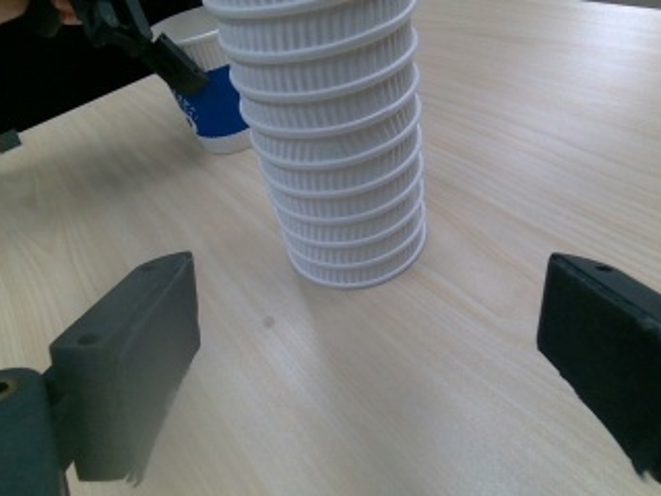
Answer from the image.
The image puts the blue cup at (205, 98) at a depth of 31.8 cm.
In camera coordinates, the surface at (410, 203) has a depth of 21.2 cm.
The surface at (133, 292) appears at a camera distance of 7.9 cm.
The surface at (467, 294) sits 21.5 cm from the camera.
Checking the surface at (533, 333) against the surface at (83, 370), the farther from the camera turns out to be the surface at (533, 333).
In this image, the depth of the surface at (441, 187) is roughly 27.6 cm.
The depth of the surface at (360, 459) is 16.9 cm.
